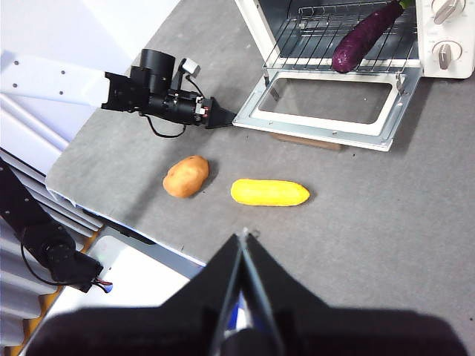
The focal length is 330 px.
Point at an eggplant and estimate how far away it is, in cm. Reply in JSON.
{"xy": [360, 40], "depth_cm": 49.9}
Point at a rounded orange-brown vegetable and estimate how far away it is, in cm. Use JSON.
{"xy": [185, 177], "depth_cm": 60.9}
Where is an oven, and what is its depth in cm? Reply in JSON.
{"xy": [300, 98], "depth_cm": 66.1}
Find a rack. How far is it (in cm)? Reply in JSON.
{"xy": [309, 37], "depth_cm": 67.5}
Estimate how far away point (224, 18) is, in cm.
93.6
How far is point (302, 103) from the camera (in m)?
0.651
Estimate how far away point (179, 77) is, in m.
0.614
